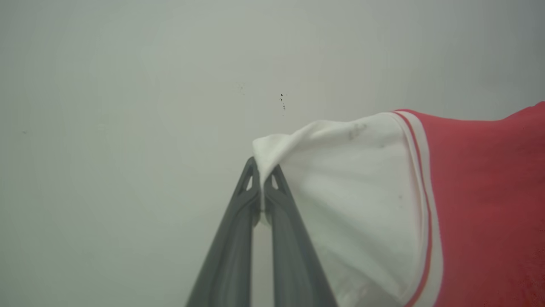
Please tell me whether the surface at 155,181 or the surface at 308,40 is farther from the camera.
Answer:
surface at 308,40
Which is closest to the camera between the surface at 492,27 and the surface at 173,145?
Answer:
surface at 173,145
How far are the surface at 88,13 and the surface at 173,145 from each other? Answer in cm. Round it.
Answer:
29
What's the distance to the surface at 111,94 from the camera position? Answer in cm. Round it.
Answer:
40
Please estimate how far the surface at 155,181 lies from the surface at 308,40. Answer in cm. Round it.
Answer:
47
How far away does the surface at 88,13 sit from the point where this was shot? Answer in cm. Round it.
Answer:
36
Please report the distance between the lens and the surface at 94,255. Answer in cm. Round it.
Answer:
41
